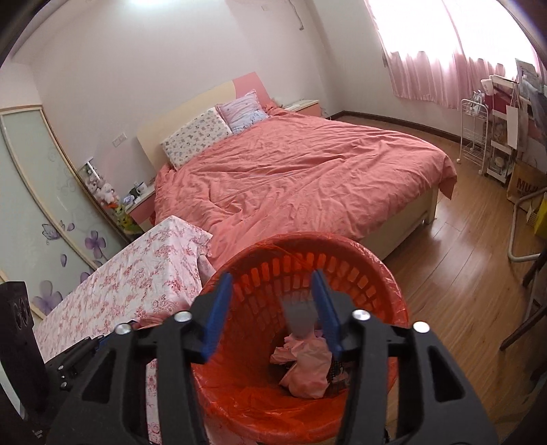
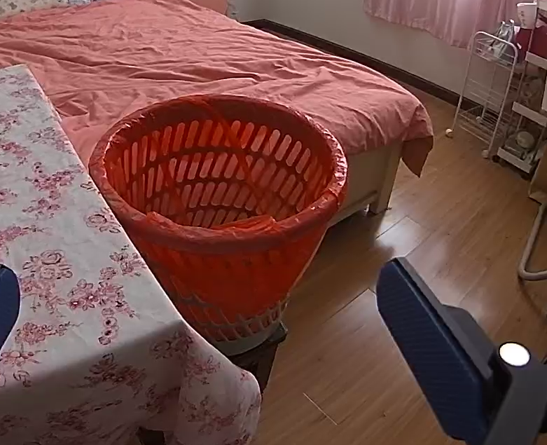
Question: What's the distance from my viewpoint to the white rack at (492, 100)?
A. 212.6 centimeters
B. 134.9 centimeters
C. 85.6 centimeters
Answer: A

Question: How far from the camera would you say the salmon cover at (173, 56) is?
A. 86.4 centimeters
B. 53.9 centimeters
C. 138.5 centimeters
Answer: C

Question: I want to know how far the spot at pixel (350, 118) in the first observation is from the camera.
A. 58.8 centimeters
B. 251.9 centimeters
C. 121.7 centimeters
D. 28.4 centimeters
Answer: B

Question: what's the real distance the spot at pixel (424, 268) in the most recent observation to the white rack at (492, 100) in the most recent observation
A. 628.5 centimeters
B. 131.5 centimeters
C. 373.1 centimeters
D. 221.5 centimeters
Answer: B

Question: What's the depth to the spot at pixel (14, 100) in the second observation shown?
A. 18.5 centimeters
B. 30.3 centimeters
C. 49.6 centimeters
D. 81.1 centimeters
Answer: C

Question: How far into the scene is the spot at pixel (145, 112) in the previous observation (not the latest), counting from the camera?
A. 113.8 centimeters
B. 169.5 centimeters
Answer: B

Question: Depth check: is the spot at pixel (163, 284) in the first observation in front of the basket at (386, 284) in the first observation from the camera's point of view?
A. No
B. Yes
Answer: A

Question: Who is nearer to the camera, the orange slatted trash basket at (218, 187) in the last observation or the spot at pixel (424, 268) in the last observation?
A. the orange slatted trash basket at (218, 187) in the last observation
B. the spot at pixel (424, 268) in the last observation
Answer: A

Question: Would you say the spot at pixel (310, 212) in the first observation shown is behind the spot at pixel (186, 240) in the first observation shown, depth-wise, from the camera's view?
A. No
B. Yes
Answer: B

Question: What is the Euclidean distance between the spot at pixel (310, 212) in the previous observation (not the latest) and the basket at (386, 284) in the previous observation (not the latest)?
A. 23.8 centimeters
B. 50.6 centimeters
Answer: B

